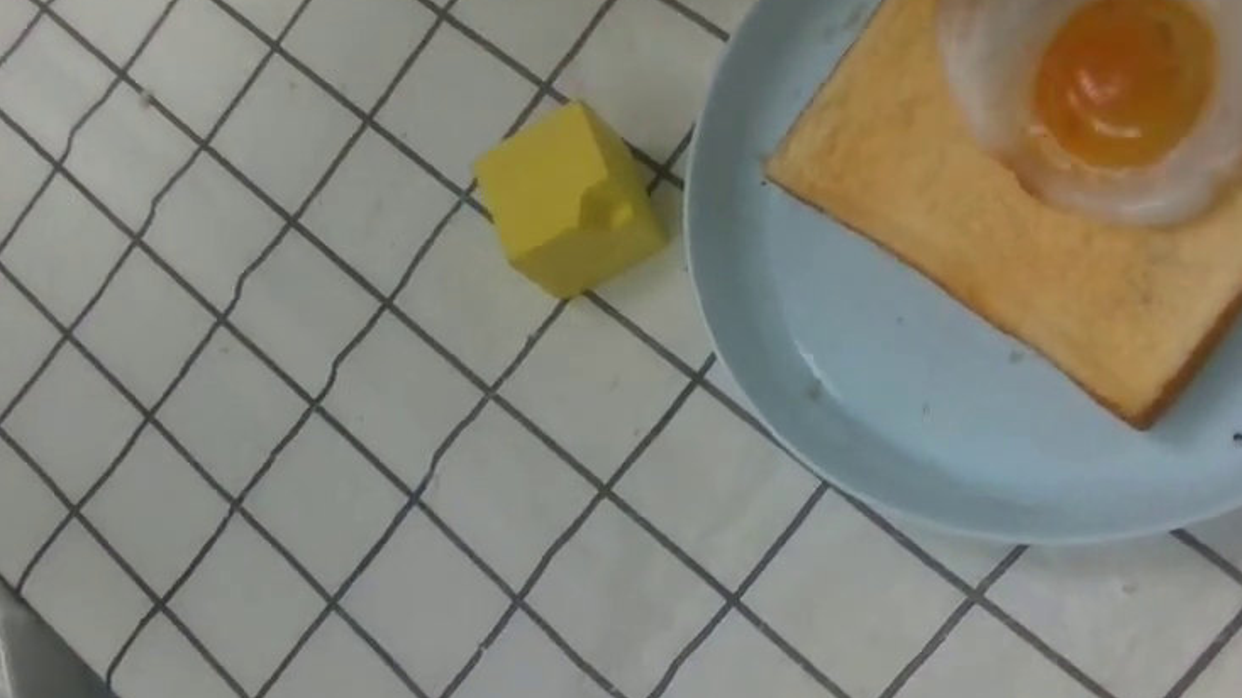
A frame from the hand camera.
**How far should the jaws open to grab the yellow block at <563, 193> (mm)?**
44 mm

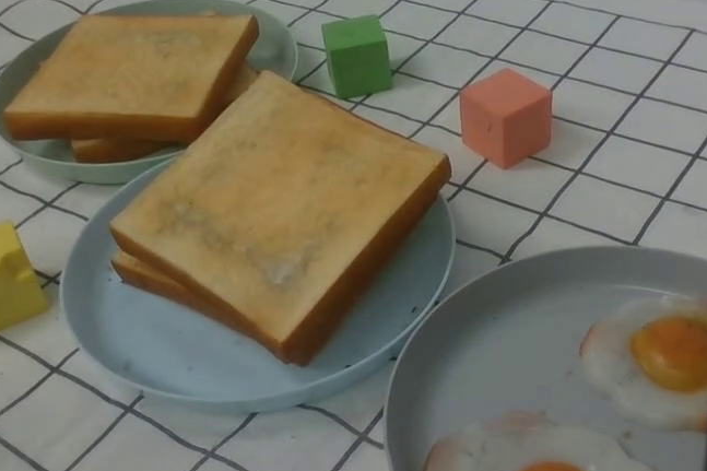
**How far should the jaws open to grab the green cube at <354, 36> (mm)?**
36 mm

